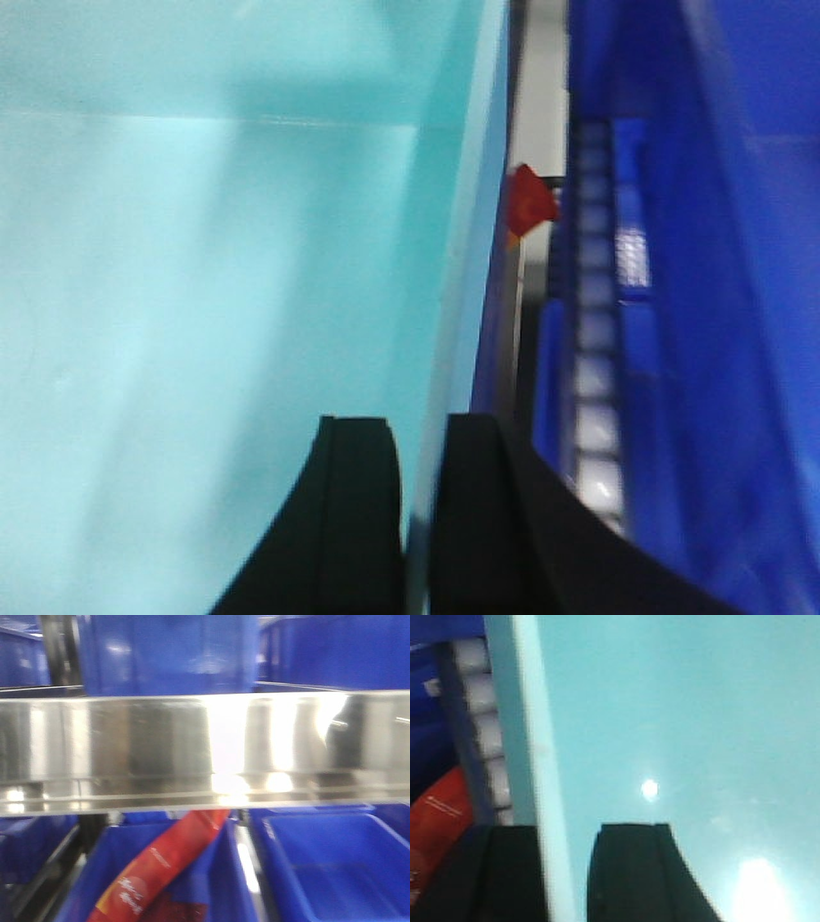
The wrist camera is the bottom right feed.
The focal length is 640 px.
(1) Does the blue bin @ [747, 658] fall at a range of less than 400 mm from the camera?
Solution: yes
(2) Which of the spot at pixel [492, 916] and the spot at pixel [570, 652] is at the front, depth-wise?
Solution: spot at pixel [492, 916]
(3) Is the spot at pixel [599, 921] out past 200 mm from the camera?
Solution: no
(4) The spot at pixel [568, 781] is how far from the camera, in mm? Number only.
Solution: 229
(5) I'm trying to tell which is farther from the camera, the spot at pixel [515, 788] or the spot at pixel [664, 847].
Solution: spot at pixel [515, 788]
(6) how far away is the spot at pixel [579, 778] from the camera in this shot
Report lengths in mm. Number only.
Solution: 224
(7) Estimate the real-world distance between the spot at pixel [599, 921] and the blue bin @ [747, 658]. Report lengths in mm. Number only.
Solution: 164
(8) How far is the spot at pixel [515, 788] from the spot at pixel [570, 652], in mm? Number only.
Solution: 80
